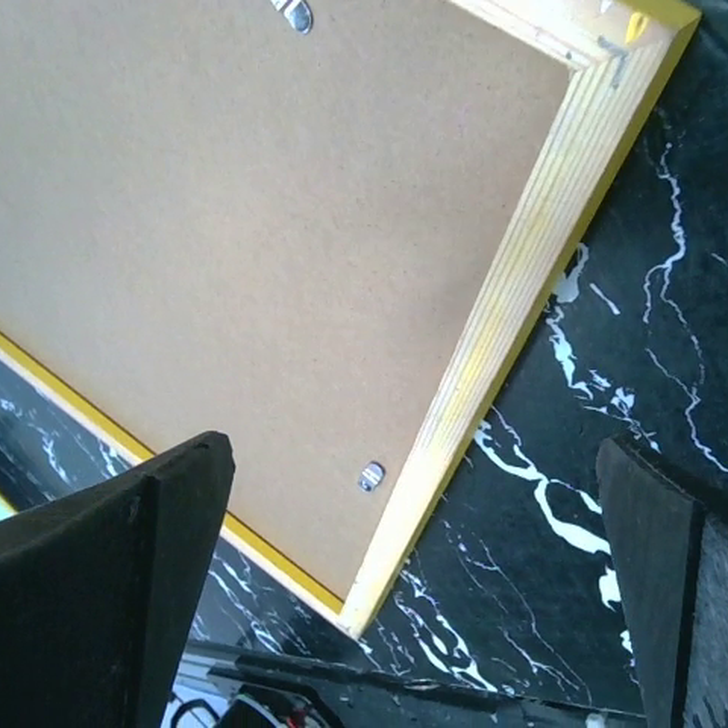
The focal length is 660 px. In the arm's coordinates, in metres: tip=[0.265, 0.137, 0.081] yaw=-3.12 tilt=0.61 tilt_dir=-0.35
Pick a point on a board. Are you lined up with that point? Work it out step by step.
Board: at (237, 216)
Spot straight below the gripper: (531, 323)
Offset right in the picture ≈ -0.120 m
Offset up in the picture ≈ 0.003 m
Picture right, in the arm's axes = (cos(yaw), sin(yaw)) = (cos(-3.12), sin(-3.12)) = (-1.000, -0.022)
Picture up, in the arm's axes = (-sin(yaw), cos(yaw)) = (0.022, -1.000)
Move = offset right · picture right + offset up · picture up = -0.120 · (-1.000, -0.022) + 0.003 · (0.022, -1.000) = (0.120, 0.000) m
Target = tip + move = (0.265, 0.137) + (0.120, 0.000) = (0.385, 0.137) m
Distance to move = √(0.120² + 0.000²) = 0.120 m
Lined up (within 0.02 m)? 0.120 ≥ 0.02, so no
